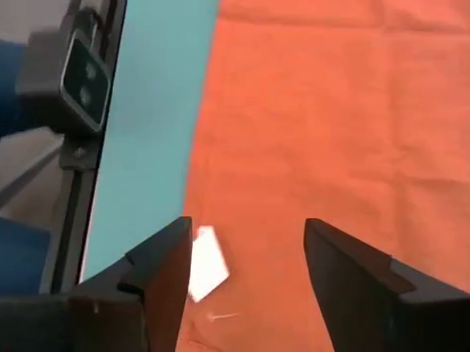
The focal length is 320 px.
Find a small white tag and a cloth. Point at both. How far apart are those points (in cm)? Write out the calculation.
Small white tag: at (209, 268), depth: about 17.0 cm
Cloth: at (361, 133), depth: about 19.5 cm
Difference across the image: about 11.9 cm
Depth difference = 19.5 - 17.0 = 2.5 cm
Straight-line distance = sqrt(difference across the image^2 + depth difference^2) = sqrt(11.9^2 + 2.5^2) = 12.2 cm
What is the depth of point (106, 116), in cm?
20.2
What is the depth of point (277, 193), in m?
0.185
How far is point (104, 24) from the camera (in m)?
0.226
